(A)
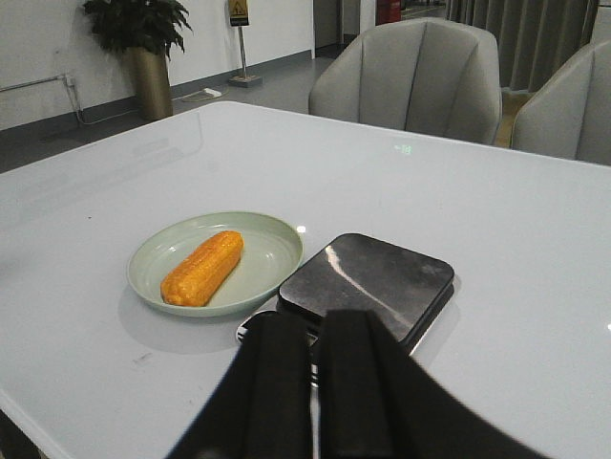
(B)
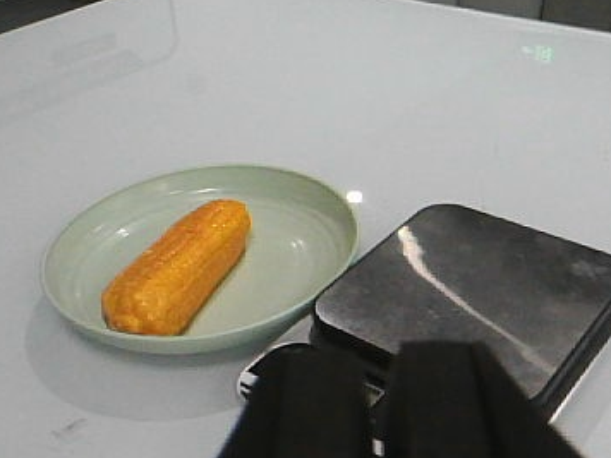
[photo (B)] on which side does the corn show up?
left
